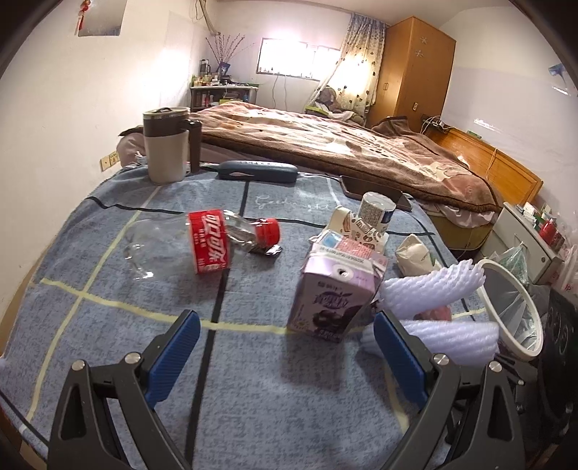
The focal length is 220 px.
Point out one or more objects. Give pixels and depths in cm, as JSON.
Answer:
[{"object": "brown-and-cream lidded mug", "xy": [168, 145], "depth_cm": 29.8}, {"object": "purple drink carton", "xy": [334, 300], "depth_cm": 15.2}]

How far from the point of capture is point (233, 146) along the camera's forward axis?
0.646m

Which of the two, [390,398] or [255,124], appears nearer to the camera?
[390,398]

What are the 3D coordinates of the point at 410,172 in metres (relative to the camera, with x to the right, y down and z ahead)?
(0.580, -0.360, 0.877)

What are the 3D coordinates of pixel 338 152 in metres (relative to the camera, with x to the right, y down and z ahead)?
(0.228, -0.424, 0.891)

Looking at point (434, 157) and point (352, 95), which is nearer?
point (434, 157)

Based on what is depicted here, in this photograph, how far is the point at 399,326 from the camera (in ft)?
0.294

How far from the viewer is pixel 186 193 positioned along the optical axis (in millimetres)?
319

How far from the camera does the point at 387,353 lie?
0.091m

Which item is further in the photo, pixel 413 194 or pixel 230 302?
pixel 413 194

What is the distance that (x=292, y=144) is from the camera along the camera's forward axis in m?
0.851

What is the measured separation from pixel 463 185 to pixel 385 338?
4.057ft

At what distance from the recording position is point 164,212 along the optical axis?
28.1 cm

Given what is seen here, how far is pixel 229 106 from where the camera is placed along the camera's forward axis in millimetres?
1362

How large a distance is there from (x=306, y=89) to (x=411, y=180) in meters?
2.224

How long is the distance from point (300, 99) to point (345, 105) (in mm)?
563

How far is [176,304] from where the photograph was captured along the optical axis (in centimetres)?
18.3

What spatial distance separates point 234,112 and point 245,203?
4.138 feet
